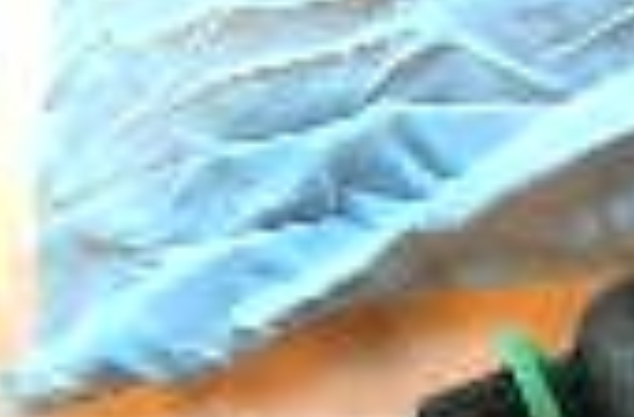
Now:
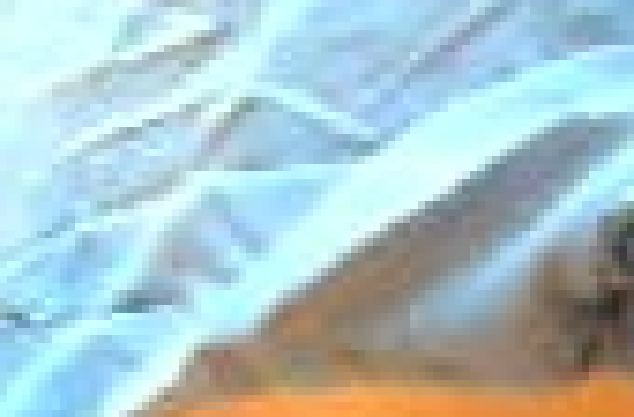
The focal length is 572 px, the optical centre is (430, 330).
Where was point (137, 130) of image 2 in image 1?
[289, 68]
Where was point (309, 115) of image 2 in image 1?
[499, 64]
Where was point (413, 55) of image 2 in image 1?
[593, 31]
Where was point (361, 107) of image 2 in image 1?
[547, 64]
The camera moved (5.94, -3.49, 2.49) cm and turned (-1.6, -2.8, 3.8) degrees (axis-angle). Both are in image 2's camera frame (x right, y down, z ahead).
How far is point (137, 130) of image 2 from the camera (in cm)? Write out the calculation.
In image 1: (289, 68)
Lens distortion: too large to triangulate
Depth ≈ 20.2 cm
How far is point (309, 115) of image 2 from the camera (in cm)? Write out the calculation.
In image 1: (499, 64)
Lens distortion: too large to triangulate
Depth ≈ 15.7 cm
